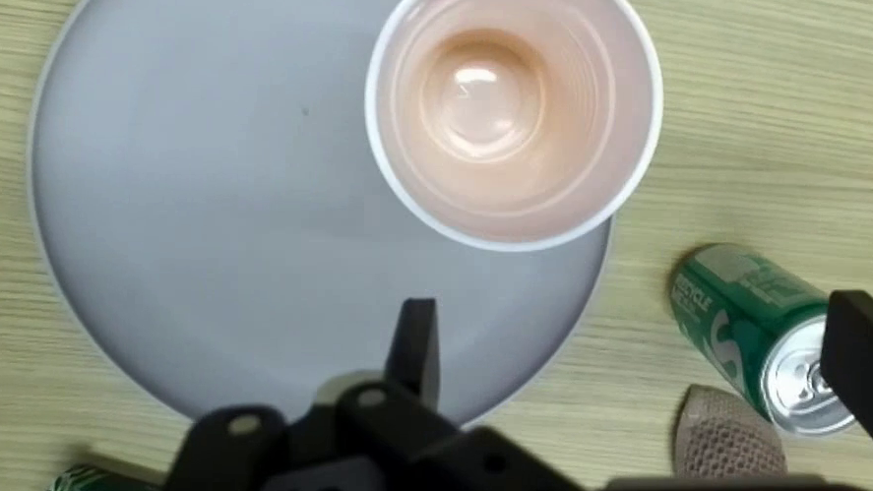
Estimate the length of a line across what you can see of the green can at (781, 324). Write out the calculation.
True size: about 5.4 cm
Edge pixels: (725, 379), (819, 289)
Size in the image = sqrt((819 - 725)^2 + (379 - 289)^2) = 130 px
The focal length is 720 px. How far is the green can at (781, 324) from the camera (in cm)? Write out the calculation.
Distance from the camera = focal length * true size / size in the image = 720 * 5.4 / 130 = 29.9 cm
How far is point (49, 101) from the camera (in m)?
0.31
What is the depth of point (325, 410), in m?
0.12
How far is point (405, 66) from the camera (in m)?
0.24
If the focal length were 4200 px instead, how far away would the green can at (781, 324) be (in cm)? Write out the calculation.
Distance from the camera = focal length * true size / size in the image = 4200 * 5.4 / 130 = 174.5 cm
